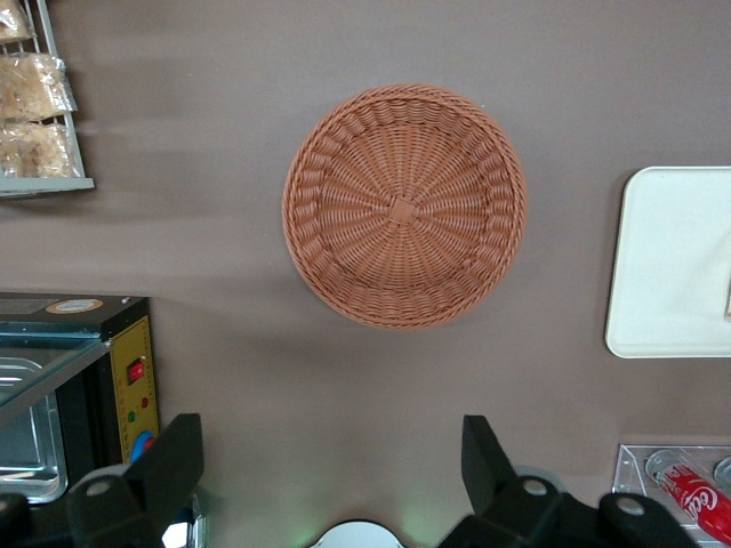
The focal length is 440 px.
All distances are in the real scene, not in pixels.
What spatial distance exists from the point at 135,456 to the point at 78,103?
461 mm

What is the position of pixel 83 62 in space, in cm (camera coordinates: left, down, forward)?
(35.3, -27.0, 54.6)

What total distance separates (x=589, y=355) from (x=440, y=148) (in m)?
0.367

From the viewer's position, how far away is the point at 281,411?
2.155 feet

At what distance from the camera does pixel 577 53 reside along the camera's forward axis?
54.4 cm

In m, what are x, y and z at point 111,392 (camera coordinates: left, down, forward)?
(0.306, 0.134, 0.524)

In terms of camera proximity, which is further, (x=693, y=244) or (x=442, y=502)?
(x=442, y=502)

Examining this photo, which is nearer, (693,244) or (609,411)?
(693,244)

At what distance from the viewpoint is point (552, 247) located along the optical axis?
60.0 centimetres

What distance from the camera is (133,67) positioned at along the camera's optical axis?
21.57 inches

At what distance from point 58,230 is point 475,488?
66.0cm

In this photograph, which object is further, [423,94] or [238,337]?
[238,337]

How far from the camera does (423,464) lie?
2.224 ft

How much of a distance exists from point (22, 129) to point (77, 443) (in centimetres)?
38.0

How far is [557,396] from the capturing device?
65.2cm

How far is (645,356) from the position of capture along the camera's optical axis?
0.632m

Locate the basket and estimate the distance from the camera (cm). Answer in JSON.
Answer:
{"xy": [403, 206], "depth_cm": 57.3}

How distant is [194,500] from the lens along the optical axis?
0.671 metres
